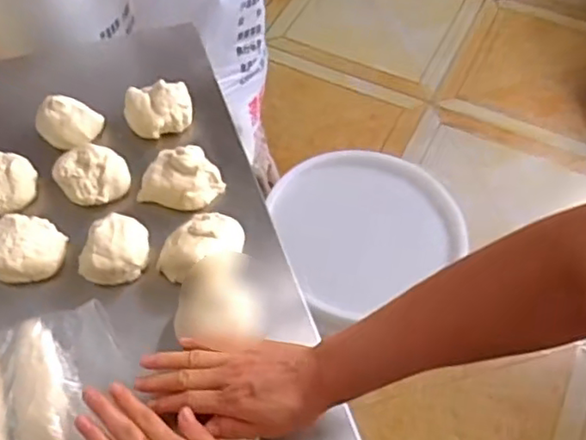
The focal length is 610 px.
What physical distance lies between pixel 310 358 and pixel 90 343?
211 mm

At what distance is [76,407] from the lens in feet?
1.666

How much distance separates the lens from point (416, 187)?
1144 mm

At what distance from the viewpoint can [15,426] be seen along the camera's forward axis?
0.483 metres

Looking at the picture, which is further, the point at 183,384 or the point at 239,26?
the point at 239,26

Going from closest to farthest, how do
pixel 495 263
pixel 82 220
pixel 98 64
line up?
pixel 495 263 < pixel 82 220 < pixel 98 64

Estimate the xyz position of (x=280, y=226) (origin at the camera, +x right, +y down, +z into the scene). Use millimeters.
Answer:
(-24, 14, 1051)

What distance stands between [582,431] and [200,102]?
3.392 ft

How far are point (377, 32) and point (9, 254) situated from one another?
5.068ft

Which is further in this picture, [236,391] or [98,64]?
[98,64]

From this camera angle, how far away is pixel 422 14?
1981 mm

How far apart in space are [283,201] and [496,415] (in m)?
0.635

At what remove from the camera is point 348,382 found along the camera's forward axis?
1.615 feet

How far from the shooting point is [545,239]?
410 mm

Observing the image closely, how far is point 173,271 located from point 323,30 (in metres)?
1.458

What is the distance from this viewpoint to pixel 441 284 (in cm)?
44.8

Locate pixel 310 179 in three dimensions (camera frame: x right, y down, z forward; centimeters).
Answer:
(2.6, -6.9, 111.0)

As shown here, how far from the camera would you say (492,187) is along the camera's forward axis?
1676 mm

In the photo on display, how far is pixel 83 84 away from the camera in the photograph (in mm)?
806

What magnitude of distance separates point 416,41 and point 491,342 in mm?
1594

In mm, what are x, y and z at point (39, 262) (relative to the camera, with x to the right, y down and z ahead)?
(-253, 42, 575)

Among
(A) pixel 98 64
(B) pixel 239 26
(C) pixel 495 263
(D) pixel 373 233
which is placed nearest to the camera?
(C) pixel 495 263
